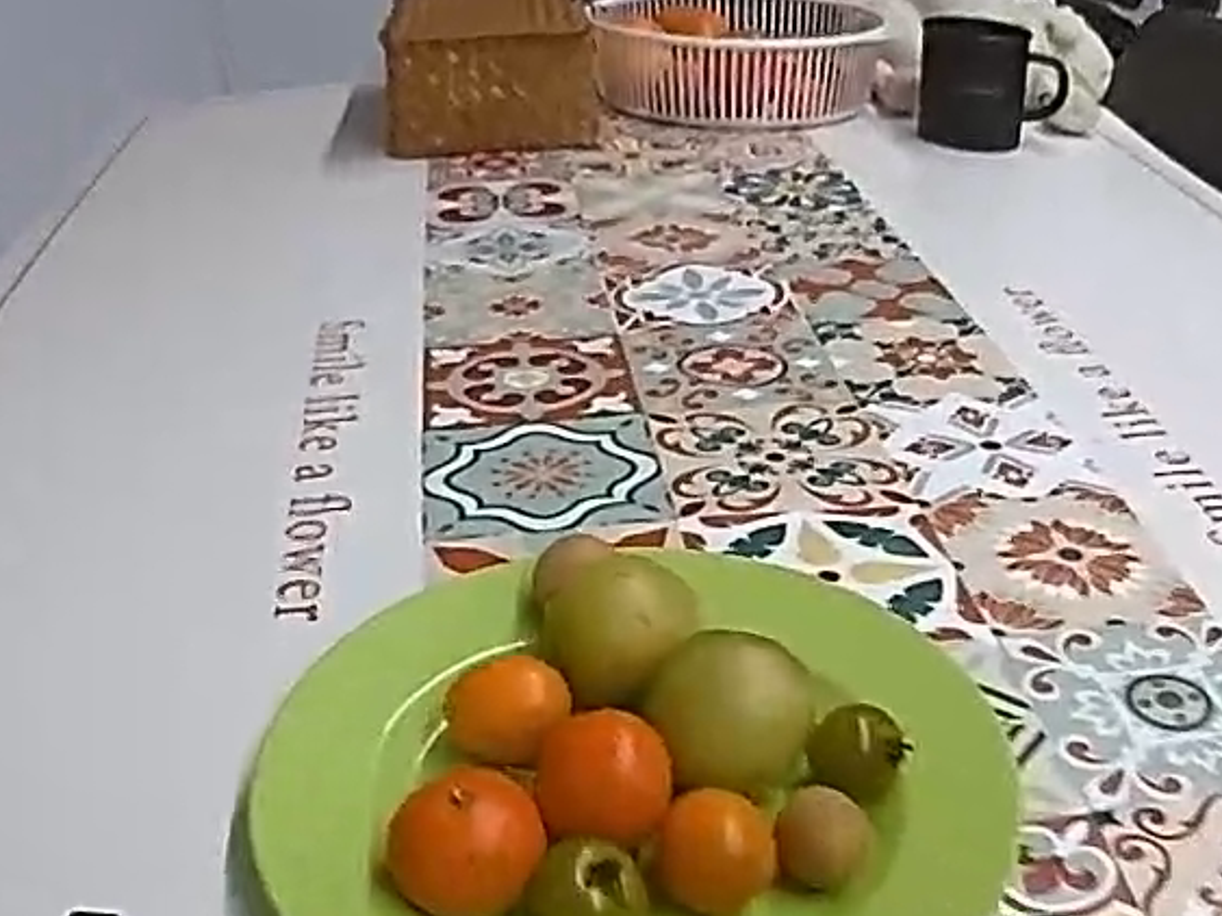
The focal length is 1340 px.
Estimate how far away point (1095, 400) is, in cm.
60.9
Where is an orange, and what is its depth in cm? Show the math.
Pixel: (467, 838)
Edge pixels: (428, 915), (499, 774)
Apparent span = sqrt((499 - 428)^2 + (915 - 774)^2) = 158 px
True span: about 4.2 cm
Distance = focal length * true span / apparent span = 1340 * 4.2 / 158 = 35.6 cm
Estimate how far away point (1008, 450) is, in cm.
56.8
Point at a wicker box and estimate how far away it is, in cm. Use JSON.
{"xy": [491, 66], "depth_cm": 93.0}
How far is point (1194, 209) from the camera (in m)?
0.871
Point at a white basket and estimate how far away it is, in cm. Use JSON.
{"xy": [793, 66], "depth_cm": 96.8}
